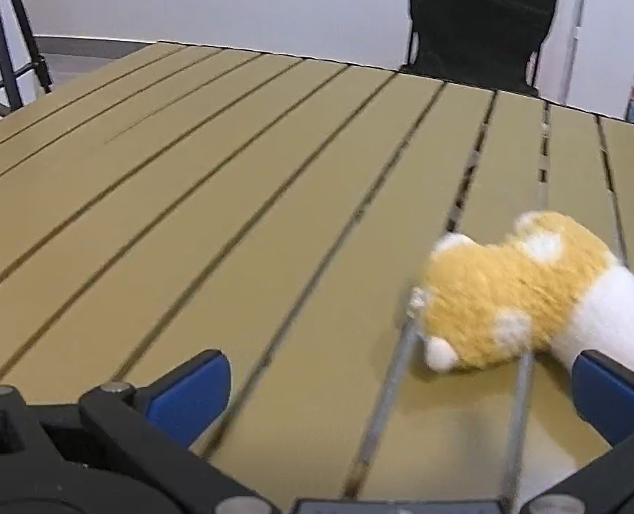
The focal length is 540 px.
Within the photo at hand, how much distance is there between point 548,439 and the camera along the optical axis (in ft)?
0.70

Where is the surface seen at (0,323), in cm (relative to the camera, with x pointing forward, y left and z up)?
(26.6, 18.1, -3.9)

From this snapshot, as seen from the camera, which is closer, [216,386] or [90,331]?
[216,386]

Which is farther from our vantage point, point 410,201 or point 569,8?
point 569,8

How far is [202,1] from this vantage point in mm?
1934

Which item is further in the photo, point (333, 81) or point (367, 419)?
point (333, 81)

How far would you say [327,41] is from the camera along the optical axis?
1.84m

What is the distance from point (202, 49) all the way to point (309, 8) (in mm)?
1269

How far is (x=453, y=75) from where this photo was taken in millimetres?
1250

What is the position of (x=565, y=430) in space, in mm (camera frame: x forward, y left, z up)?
(216, -110, -81)

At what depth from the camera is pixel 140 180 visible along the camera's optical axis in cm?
39.3

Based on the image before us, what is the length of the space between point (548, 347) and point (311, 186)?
0.21 metres

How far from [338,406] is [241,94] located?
1.304 ft

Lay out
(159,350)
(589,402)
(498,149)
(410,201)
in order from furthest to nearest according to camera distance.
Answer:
(498,149) > (410,201) > (159,350) > (589,402)

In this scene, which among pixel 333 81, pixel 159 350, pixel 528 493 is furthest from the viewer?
pixel 333 81

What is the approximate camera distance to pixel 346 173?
40.5 centimetres

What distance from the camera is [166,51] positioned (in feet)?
2.24

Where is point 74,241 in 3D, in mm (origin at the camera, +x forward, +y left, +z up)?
(329, 161, 8)

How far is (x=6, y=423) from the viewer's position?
3.26 inches

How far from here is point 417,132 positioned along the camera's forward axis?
47.4 centimetres

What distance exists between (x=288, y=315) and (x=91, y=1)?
245.6 cm

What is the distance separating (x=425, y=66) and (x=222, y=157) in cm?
99.0

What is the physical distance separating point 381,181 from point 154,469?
1.139 feet
